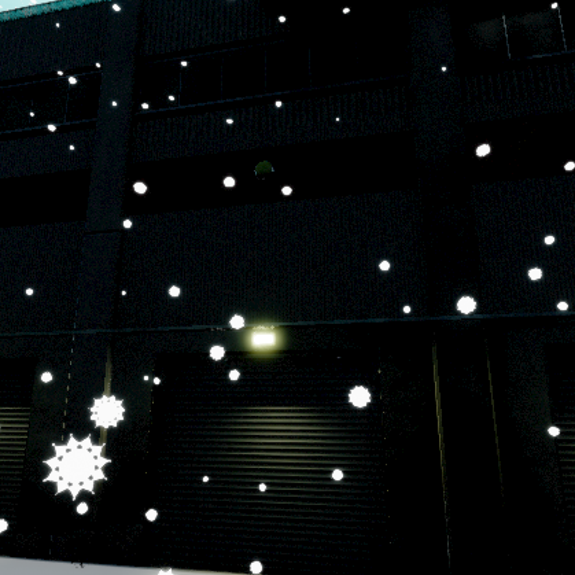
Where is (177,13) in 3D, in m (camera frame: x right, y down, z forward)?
(-3.12, -7.53, 12.79)

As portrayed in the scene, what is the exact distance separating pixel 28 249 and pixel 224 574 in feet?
29.9

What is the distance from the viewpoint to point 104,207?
10934 mm

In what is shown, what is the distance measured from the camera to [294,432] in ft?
29.9

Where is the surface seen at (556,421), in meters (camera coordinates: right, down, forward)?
(5.11, 2.63, 8.51)

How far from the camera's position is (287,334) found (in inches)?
373

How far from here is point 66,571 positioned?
778 cm

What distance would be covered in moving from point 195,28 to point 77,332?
8803mm

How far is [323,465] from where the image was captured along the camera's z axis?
348 inches

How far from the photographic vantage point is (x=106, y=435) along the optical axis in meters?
9.30

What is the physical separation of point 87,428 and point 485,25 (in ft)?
43.0

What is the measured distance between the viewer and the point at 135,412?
9.40m

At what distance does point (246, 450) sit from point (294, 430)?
113cm

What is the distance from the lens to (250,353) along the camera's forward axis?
971 cm

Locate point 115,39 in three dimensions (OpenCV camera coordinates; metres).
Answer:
(-4.81, -6.79, 12.58)

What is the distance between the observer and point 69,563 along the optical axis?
828cm

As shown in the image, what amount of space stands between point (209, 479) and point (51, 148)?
31.9ft
